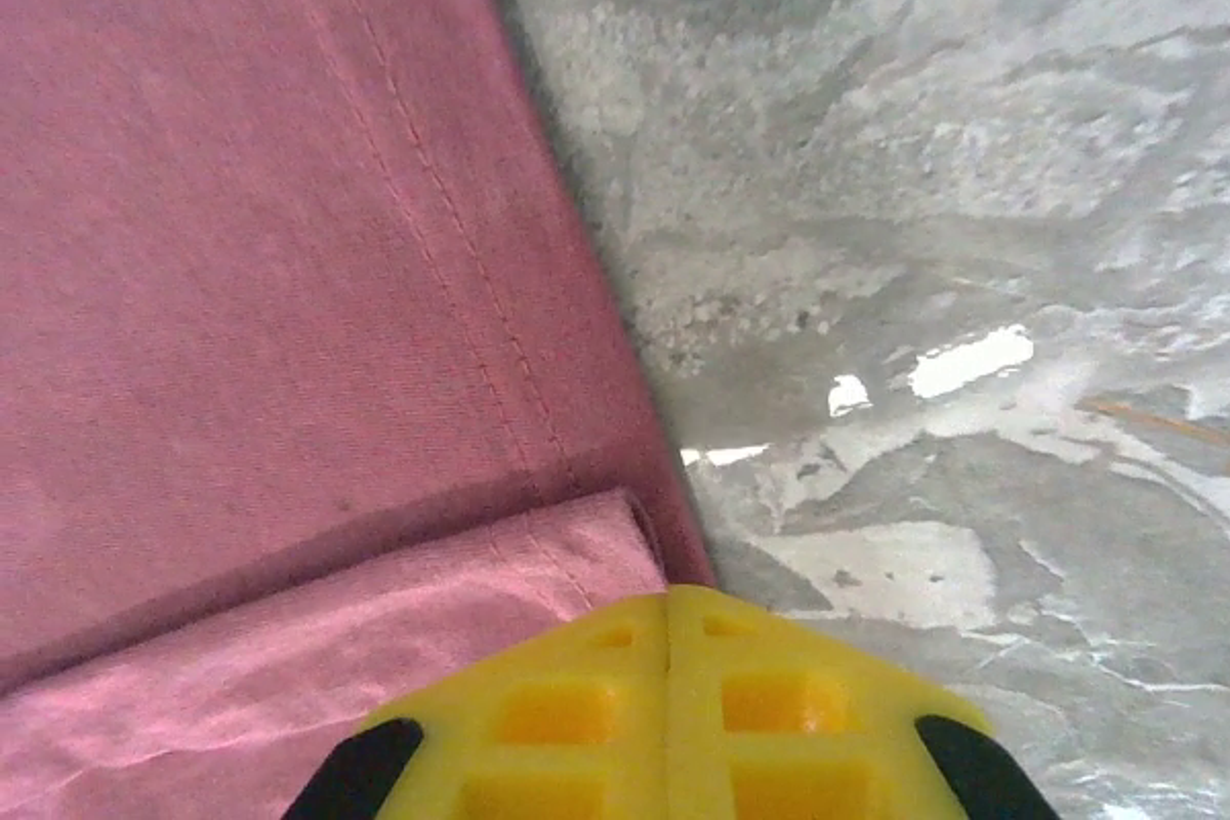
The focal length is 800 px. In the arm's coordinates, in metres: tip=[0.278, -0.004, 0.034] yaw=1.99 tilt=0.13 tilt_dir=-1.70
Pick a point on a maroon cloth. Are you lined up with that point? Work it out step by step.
Maroon cloth: at (312, 337)
Going straight down, the gripper lands at: (683, 514)
Error right in the picture ~ -0.050 m
Error up in the picture ~ 0.027 m
Picture right, in the arm's axes = (cos(yaw), sin(yaw)) = (cos(1.99), sin(1.99)) = (-0.407, 0.913)
Picture up, in the arm's axes = (-sin(yaw), cos(yaw)) = (-0.913, -0.407)
Move = error right * picture right + error up * picture up = -0.050 * (-0.407, 0.913) + 0.027 * (-0.913, -0.407) = (-0.004, -0.057) m
Goal = tip + move = (0.278, -0.004) + (-0.004, -0.057) = (0.274, -0.061) m
Distance to move = sqrt((-0.004)**2 + (-0.057)**2) = 0.057 m
Lined up (within 0.02 m)? 0.057 >= 0.02, so no
